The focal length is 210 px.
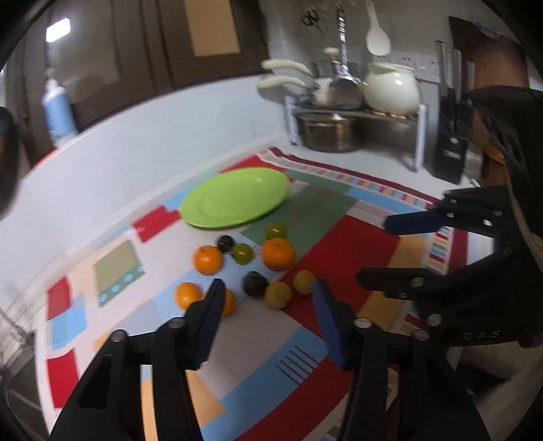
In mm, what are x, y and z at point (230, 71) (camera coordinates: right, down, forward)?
(-110, -458, 468)

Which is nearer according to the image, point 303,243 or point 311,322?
point 311,322

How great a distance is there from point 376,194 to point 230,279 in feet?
0.974

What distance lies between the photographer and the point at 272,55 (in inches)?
20.28

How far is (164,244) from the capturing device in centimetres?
33.4

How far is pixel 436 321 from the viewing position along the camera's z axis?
6.5cm

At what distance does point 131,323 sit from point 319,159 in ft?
1.761

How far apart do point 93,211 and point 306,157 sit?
54.4 cm

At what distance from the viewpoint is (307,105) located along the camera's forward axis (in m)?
0.532

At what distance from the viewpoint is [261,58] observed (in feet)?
1.658

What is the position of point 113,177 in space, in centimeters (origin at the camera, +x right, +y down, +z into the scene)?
(-32.2, -11.0, 33.4)

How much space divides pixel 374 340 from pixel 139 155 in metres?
0.475

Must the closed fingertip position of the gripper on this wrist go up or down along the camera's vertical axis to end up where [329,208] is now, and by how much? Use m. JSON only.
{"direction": "up", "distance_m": 0.071}

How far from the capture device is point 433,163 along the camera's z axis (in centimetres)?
37.6

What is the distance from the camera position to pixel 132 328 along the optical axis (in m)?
0.206

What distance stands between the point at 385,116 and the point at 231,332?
0.509 meters

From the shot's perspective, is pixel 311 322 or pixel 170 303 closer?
pixel 311 322

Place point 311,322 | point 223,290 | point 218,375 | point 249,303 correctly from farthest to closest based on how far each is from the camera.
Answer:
1. point 249,303
2. point 311,322
3. point 218,375
4. point 223,290

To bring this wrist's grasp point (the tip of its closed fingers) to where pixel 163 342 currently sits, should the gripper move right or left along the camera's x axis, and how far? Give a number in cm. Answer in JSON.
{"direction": "left", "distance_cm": 3.9}

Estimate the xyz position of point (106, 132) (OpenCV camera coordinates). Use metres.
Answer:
(-0.321, -0.193, 0.285)

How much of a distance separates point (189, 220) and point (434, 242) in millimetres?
397

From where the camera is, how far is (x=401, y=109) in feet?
1.129

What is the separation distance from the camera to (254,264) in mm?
268

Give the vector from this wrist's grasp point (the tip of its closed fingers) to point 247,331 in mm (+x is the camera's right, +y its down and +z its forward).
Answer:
(-22, 70, 65)

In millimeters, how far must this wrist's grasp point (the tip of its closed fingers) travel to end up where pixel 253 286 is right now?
90

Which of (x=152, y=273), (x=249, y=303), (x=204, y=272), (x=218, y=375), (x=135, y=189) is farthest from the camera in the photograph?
(x=135, y=189)

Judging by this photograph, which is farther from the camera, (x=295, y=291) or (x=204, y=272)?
(x=204, y=272)
